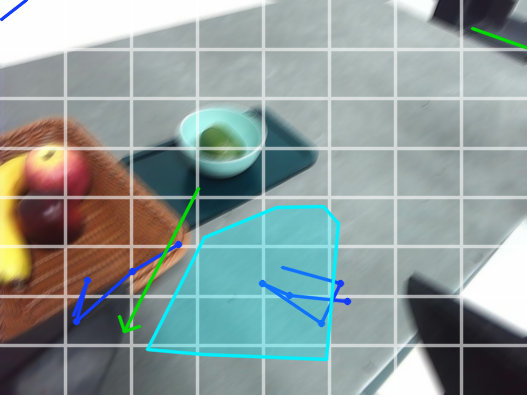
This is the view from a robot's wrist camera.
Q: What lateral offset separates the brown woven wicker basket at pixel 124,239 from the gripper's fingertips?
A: 0.174m to the left.
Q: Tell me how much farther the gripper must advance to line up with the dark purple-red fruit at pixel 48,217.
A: 0.257m.
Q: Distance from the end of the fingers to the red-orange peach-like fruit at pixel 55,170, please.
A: 0.393m.
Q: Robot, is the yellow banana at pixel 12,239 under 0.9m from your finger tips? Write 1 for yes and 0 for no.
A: 1
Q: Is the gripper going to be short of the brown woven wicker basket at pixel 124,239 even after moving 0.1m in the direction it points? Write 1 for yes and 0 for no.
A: 1
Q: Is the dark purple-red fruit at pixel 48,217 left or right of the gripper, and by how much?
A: 0.233m to the left.
